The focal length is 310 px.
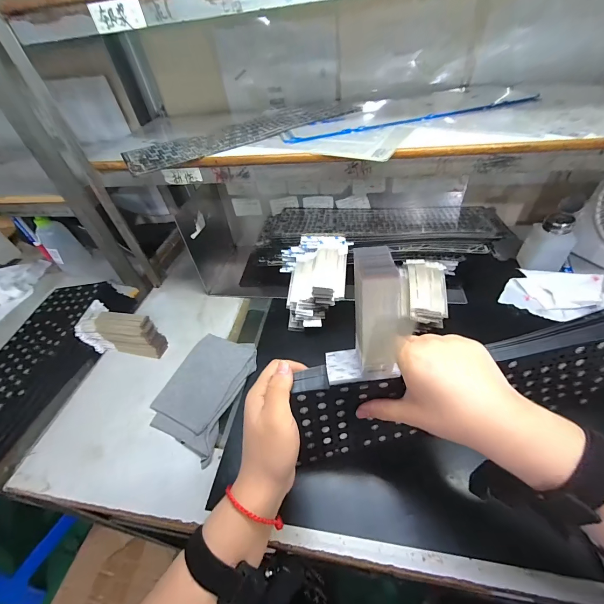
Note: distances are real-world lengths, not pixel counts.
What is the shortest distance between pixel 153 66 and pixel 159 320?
49.0 centimetres

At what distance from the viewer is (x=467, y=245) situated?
1.609 ft

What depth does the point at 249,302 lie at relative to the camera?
0.590 meters

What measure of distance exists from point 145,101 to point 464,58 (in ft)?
1.971

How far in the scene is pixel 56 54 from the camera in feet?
1.926

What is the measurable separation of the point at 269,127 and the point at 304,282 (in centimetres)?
25.2

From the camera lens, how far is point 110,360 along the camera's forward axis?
19.88 inches

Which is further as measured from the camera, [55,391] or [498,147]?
[55,391]

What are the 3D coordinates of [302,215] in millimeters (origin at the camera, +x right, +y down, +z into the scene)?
(1, -172, 611)

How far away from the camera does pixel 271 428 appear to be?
0.881 feet

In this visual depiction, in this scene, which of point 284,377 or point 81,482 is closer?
point 284,377

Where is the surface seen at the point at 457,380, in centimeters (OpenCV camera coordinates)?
(12.9, 6.6, 25.5)

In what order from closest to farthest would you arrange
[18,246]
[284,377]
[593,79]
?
1. [284,377]
2. [593,79]
3. [18,246]

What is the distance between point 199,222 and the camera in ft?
1.852

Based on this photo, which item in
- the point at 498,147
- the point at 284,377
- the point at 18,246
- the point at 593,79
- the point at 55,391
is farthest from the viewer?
the point at 18,246

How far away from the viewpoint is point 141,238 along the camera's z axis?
911mm

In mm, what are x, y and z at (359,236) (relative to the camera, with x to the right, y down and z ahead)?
(97, -109, 517)

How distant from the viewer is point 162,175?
459mm

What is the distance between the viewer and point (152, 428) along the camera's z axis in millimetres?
414

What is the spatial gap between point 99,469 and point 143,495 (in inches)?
3.01

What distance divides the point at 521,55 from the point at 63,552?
5.795 feet

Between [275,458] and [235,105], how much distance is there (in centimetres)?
64.0

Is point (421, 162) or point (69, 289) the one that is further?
point (69, 289)
